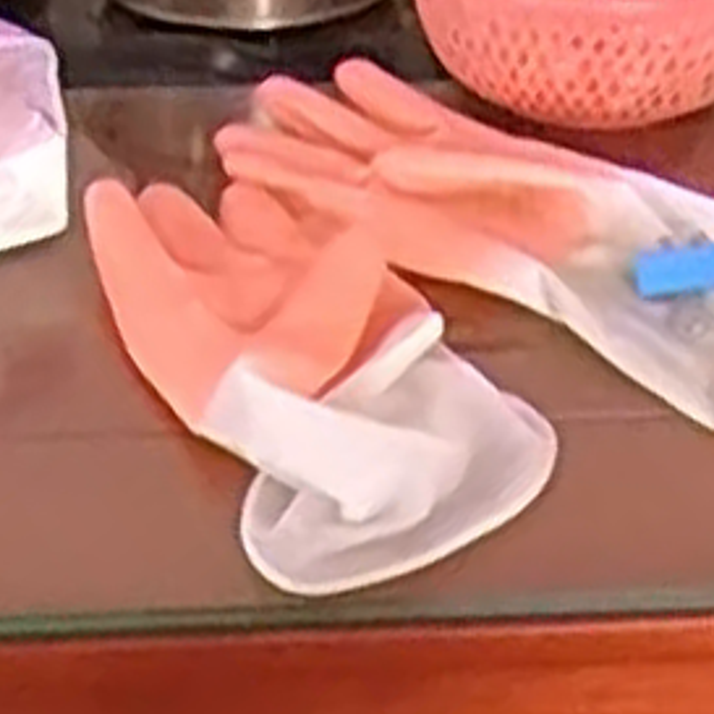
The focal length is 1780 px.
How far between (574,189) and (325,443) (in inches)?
7.49

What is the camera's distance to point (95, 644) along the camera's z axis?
501 millimetres

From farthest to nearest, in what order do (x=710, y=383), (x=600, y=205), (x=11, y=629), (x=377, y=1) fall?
1. (x=377, y=1)
2. (x=600, y=205)
3. (x=710, y=383)
4. (x=11, y=629)

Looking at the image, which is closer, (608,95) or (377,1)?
(608,95)

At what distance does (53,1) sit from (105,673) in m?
0.472

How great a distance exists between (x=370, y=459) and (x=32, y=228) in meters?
0.217

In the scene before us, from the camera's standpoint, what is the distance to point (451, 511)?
52.8 centimetres

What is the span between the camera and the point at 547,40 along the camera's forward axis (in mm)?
692

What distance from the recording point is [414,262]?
638 millimetres

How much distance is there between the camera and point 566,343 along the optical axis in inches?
24.63

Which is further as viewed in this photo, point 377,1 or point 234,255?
point 377,1

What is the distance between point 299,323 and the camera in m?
0.572

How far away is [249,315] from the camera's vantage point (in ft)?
1.909

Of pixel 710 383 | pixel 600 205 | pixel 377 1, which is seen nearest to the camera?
pixel 710 383

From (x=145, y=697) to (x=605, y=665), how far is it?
5.25 inches

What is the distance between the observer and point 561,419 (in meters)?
0.621

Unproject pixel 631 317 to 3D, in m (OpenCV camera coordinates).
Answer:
(0.095, -0.014, 0.615)

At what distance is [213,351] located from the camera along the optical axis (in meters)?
0.576

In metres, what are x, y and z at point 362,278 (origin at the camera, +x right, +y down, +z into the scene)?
(0.002, -0.026, 0.581)

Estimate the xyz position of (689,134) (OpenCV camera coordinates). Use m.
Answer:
(0.141, -0.094, 0.753)

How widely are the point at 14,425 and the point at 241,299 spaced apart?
0.533 feet

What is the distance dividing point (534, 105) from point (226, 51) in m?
0.174

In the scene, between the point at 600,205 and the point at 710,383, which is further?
the point at 600,205
